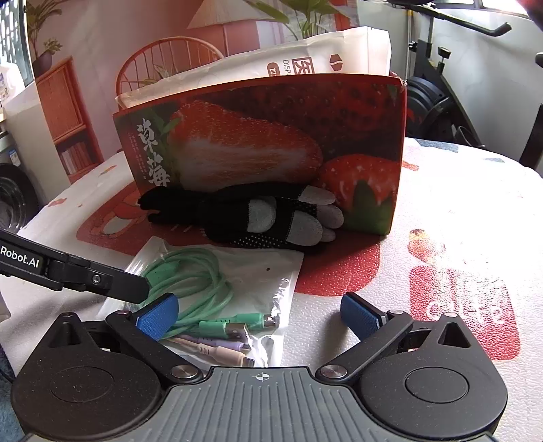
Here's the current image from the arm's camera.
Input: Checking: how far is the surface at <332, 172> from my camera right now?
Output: 18.2 cm.
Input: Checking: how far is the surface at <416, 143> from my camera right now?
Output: 36.6 cm.
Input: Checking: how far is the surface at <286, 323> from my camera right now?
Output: 15.2 cm.
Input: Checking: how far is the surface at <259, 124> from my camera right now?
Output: 18.2 cm.
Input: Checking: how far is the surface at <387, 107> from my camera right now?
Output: 13.4 cm.
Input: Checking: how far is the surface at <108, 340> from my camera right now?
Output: 7.6 cm.
